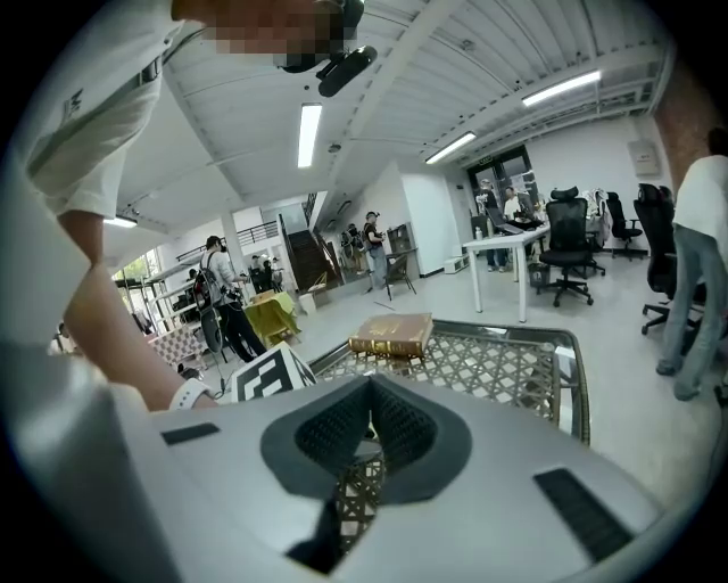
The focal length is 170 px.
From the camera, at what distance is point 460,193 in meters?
4.106

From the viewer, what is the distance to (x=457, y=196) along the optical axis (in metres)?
4.073

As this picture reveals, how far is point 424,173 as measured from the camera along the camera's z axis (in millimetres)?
3583

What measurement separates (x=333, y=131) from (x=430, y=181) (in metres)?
2.596

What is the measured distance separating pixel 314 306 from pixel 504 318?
10.821ft

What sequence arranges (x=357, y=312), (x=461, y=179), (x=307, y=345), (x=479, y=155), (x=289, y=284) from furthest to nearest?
(x=289, y=284), (x=461, y=179), (x=479, y=155), (x=357, y=312), (x=307, y=345)

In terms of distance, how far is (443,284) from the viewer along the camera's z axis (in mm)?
3030

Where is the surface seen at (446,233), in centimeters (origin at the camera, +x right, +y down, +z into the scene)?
(190.4, -136.8, 394.9)

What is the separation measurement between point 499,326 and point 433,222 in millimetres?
3944

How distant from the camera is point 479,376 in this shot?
292mm

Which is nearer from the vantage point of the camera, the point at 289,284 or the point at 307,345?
the point at 307,345

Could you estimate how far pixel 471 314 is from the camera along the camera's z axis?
5.583ft

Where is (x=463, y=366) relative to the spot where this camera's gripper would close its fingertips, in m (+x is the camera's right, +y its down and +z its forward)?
(0.215, 0.118, 0.229)

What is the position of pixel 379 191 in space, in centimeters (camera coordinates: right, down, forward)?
(25.2, -252.1, 410.2)

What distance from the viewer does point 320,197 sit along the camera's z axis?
14.122ft

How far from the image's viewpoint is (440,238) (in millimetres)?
3882

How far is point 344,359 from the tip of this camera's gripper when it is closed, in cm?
42.3

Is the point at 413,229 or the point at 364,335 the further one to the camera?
the point at 413,229

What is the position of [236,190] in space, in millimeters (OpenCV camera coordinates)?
(-2477, -1826, 2454)

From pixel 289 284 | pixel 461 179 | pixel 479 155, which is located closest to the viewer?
pixel 479 155

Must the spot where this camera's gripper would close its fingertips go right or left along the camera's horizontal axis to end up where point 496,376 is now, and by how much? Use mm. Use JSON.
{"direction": "right", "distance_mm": 258}

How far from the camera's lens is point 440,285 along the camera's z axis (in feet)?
9.833

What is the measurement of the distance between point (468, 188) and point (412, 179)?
2126 mm

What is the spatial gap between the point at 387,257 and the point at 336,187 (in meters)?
2.117

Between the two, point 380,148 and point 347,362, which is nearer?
point 347,362

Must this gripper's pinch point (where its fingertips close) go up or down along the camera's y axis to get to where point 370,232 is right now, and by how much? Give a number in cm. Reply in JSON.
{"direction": "up", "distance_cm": 115.7}

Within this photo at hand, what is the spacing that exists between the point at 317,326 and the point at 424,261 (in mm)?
2650
